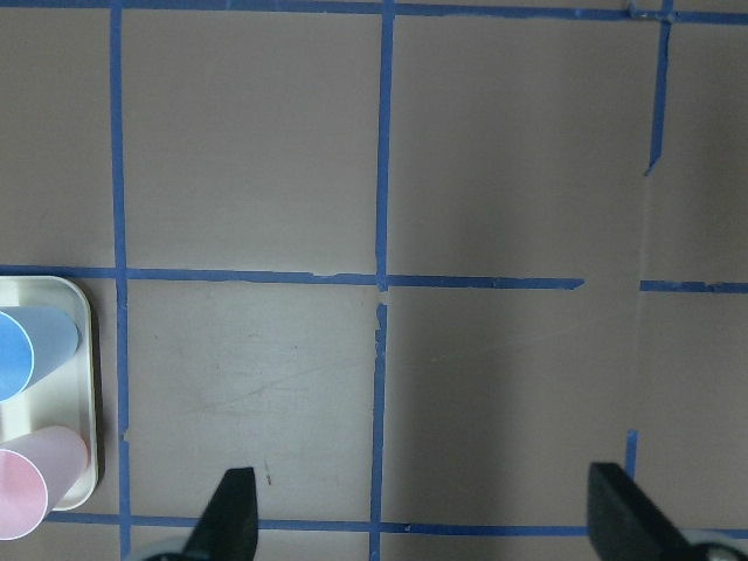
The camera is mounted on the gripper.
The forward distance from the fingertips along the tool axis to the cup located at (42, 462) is 26.4 cm.
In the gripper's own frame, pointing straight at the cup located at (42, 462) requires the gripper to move down.
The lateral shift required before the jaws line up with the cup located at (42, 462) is 28.6 cm to the left.
